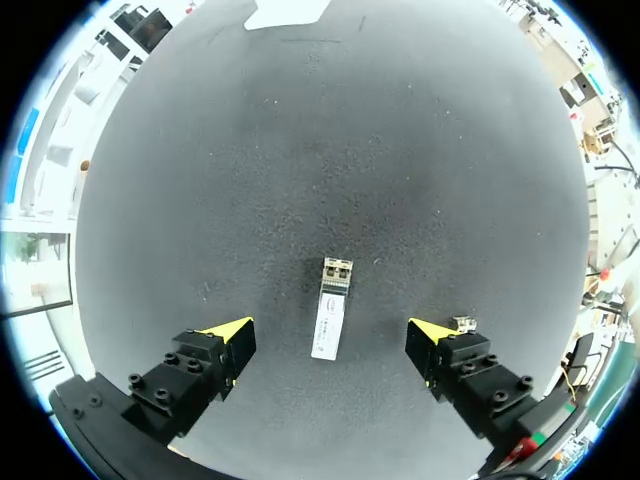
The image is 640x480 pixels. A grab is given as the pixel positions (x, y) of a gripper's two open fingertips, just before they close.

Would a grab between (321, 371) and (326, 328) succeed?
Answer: No

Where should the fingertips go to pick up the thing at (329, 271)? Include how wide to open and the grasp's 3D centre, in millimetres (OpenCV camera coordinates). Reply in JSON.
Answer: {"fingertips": [[297, 306], [364, 316]], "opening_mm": 36, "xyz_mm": [0, 35, 107]}

